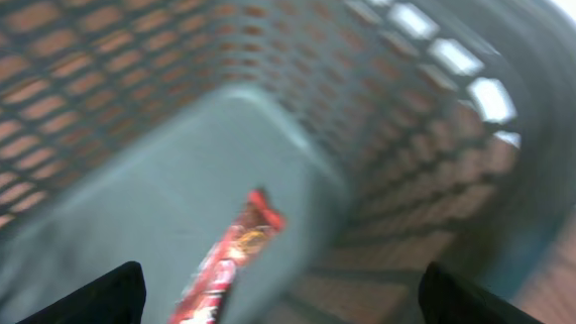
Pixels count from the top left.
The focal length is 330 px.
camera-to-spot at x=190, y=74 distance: 348 mm
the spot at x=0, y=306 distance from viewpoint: 300 mm
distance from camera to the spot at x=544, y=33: 171 mm
